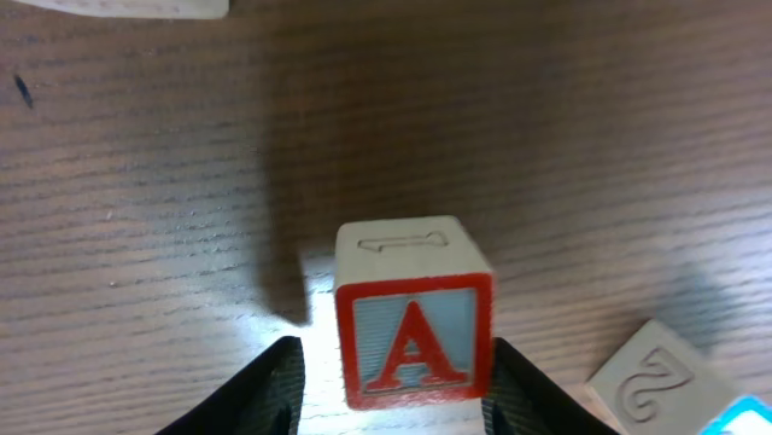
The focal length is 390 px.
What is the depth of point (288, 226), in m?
0.094
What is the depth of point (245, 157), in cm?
8.7
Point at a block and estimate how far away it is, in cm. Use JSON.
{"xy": [414, 276], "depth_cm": 7.3}
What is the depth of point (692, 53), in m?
0.089
